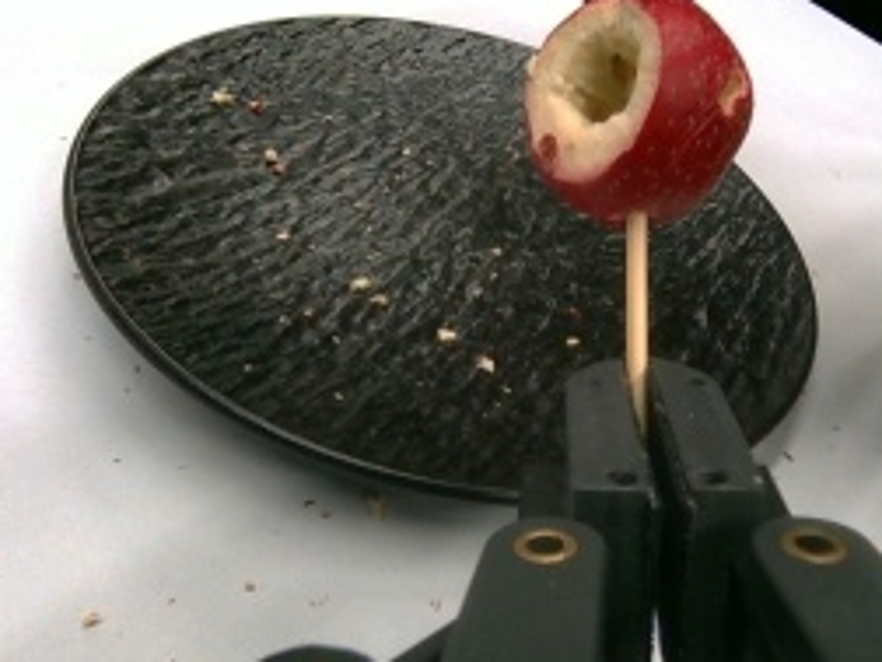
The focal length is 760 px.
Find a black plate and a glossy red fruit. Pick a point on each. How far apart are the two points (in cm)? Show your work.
Black plate: pixel (285, 271), depth ≈ 19.2 cm
Glossy red fruit: pixel (635, 75), depth ≈ 9.1 cm
Offset across the image ≈ 7.9 cm
Depth offset = 19.2 - 9.1 = 10.1 cm
Distance = √(offset across the image² + depth offset²) = √(7.9² + 10.1²) = 12.8 cm
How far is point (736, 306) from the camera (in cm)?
23.0
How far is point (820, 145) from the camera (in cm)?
36.6
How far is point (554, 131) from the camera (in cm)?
9.6
